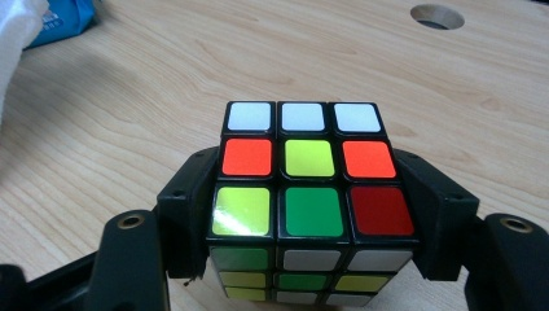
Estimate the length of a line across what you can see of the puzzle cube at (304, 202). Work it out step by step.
Real span ≈ 5.4 cm
Opposite edges: (213, 202), (407, 204)
Apparent span = sqrt((407 - 213)^2 + (204 - 202)^2) = 194 px
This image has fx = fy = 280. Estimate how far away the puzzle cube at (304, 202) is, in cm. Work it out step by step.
Depth = focal length * real span / apparent span = 280 * 5.4 / 194 = 7.8 cm
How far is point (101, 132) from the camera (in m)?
0.177
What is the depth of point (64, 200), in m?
0.149
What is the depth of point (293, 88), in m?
0.204
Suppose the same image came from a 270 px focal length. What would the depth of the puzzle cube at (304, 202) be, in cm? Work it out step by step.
Depth = focal length * real span / apparent span = 270 * 5.4 / 194 = 7.5 cm
